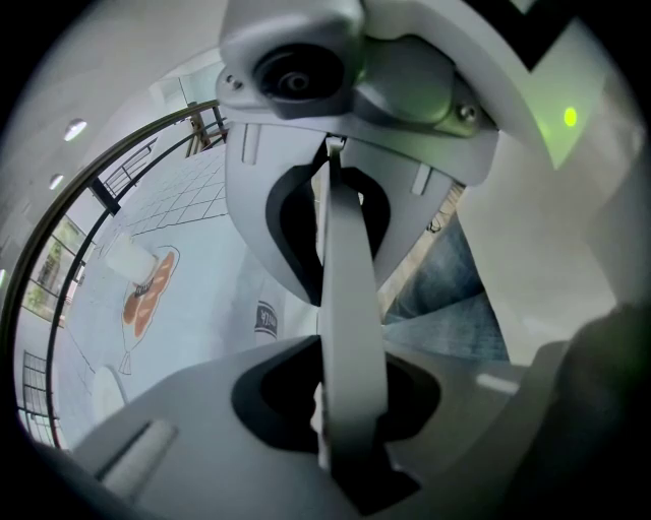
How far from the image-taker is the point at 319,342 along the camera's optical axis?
8.4cm

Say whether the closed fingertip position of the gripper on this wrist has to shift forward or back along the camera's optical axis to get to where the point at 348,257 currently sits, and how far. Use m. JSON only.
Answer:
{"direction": "back", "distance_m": 0.049}

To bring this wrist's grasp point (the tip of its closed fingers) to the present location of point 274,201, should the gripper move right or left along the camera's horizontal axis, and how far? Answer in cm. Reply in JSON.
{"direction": "left", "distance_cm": 3.6}

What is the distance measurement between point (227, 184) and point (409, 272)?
110.8 centimetres

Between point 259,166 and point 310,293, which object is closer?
point 259,166

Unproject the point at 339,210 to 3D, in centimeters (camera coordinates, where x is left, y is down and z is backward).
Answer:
(-0.5, -2.4, -7.4)

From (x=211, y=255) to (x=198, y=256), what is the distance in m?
0.02

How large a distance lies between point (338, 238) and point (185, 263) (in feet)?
0.70

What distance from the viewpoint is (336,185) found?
0.09 metres

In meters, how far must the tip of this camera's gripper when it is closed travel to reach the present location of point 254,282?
0.13

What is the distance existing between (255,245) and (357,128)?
0.08 metres

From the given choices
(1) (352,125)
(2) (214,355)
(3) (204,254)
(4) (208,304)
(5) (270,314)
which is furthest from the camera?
(5) (270,314)

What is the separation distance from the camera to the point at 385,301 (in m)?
0.90

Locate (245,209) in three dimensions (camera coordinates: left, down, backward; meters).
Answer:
(0.046, -0.028, -0.077)

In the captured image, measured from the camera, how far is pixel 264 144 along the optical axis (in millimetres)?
57

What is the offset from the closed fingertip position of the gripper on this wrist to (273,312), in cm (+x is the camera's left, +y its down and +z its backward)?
(10.2, 3.6, -13.2)

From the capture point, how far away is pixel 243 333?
0.473ft

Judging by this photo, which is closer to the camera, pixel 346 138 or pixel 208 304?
pixel 346 138

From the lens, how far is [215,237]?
0.590 ft

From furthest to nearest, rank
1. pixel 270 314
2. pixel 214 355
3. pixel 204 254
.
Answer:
pixel 270 314 → pixel 204 254 → pixel 214 355

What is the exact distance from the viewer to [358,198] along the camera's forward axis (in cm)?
8.2

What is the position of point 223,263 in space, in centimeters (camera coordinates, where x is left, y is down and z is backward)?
(12.3, 0.5, -15.7)

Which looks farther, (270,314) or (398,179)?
(270,314)

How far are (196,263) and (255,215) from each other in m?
0.15

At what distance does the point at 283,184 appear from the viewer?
0.222ft

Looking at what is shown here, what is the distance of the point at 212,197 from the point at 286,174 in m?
0.27

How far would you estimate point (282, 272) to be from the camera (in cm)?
10.2
